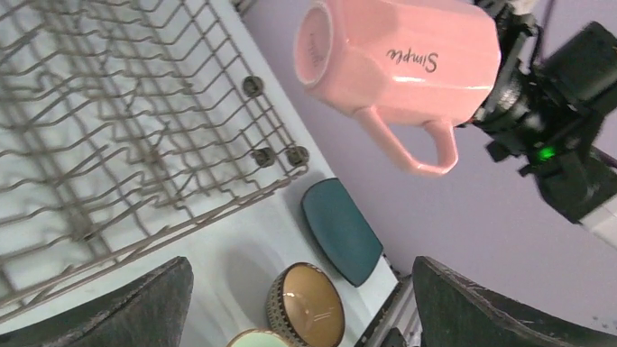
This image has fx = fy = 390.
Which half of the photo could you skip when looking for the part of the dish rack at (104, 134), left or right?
right
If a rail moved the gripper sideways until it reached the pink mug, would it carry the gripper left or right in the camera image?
right
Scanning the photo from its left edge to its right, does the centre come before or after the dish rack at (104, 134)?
after
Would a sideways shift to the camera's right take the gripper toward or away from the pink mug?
toward
